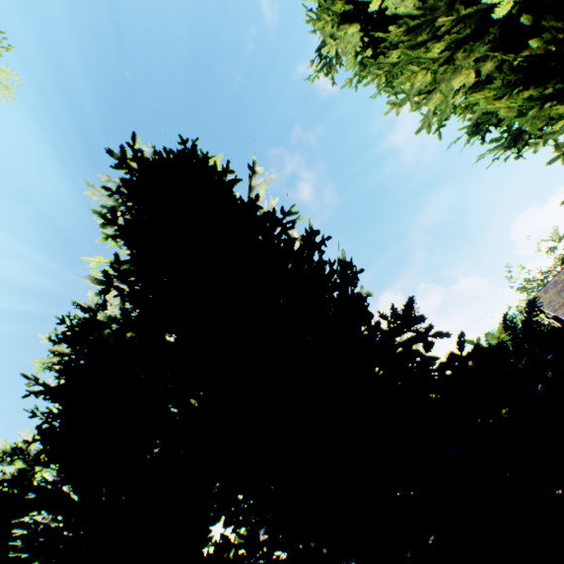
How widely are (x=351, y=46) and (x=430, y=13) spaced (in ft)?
9.31

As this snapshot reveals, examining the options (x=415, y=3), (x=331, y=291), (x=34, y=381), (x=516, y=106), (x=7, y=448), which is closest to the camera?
(x=331, y=291)

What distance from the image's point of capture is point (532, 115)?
3661 millimetres

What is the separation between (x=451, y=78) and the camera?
15.6 ft

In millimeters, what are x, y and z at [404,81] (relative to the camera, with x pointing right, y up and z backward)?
(1990, 3232, -5113)

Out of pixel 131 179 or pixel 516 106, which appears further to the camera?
pixel 131 179

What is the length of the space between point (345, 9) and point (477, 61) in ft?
10.3

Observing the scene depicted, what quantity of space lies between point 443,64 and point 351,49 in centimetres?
262

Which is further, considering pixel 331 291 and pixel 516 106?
pixel 516 106

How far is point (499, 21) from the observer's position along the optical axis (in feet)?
14.1

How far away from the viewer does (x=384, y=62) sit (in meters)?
5.33

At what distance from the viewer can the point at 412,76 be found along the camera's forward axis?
16.4 ft

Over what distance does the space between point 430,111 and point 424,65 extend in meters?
0.98

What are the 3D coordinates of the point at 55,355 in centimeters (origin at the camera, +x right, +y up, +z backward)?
(-602, -198, -860)

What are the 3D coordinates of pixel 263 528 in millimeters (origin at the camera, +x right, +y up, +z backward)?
(-206, -2844, -3561)

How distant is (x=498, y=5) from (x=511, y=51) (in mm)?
692

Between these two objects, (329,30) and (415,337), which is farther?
(329,30)

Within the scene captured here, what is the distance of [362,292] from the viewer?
515 centimetres

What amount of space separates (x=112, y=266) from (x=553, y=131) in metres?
6.24

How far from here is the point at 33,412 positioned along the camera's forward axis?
21.7ft

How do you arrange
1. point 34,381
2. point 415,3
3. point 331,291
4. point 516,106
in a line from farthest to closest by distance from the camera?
point 34,381
point 415,3
point 516,106
point 331,291

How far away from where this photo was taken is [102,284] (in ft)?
14.2

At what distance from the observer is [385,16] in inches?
259
